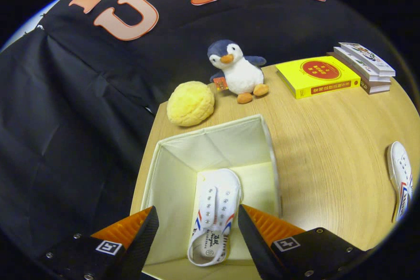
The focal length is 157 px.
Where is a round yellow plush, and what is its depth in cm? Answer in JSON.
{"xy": [191, 103], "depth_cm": 44.0}
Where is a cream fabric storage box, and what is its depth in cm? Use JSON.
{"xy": [172, 158], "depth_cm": 31.9}
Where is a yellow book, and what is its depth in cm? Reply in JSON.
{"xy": [317, 77], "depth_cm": 31.6}
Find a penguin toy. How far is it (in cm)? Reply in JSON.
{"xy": [236, 71], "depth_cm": 39.4}
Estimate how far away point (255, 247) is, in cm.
8.3
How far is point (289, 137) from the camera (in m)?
0.32
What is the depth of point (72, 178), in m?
0.59
